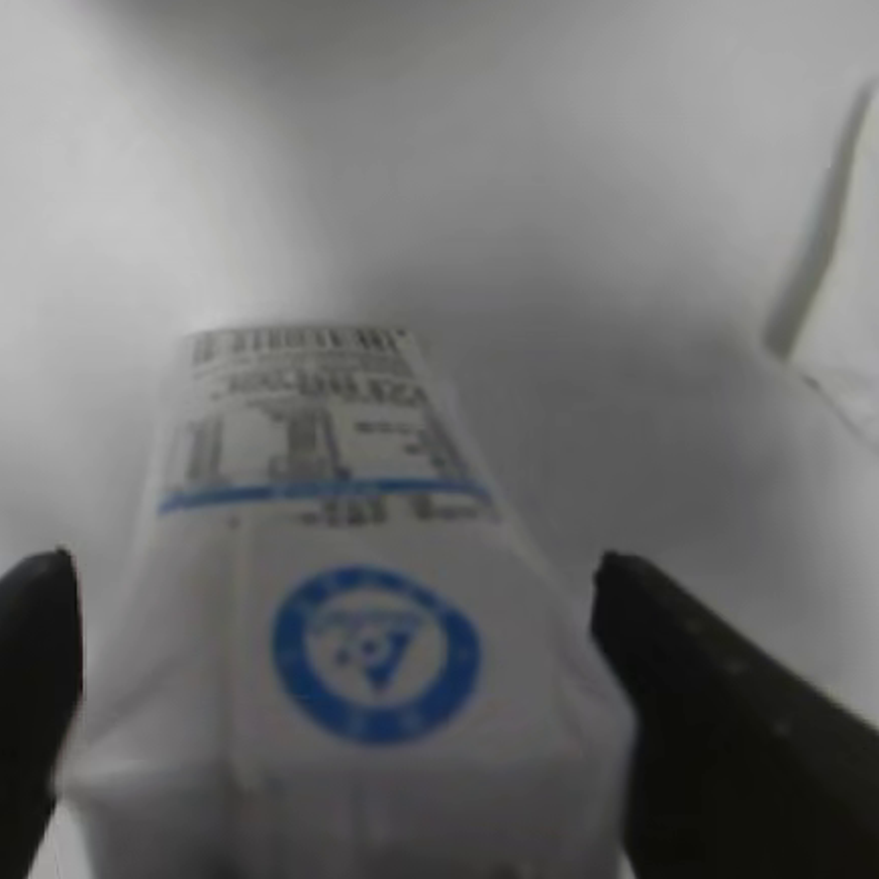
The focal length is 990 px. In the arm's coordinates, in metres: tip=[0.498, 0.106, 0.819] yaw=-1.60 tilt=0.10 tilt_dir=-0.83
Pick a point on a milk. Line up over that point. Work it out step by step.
Milk: pixel (344, 597)
Spot straight below the gripper: (309, 454)
Gap right in the image ≈ -0.004 m
Gap up in the image ≈ 0.028 m, ignoring height (the point only appears below the landing spot because of the viewpoint)
Image right, in the arm's axes = (cos(yaw), sin(yaw)) = (cos(-1.60), sin(-1.60)) = (-0.029, -1.000)
Image up, in the arm's axes = (-sin(yaw), cos(yaw)) = (1.000, -0.029)
Move = gap right × image right + gap up × image up = -0.004 × (-0.029, -1.000) + 0.028 × (1.000, -0.029) = (0.028, 0.003) m
Goal = tip + move = (0.498, 0.106) + (0.028, 0.003) = (0.526, 0.109) m
Distance to move = √(0.028² + 0.003²) = 0.028 m
Already lined up (within 0.02 m)? 0.028 ≥ 0.02, so no
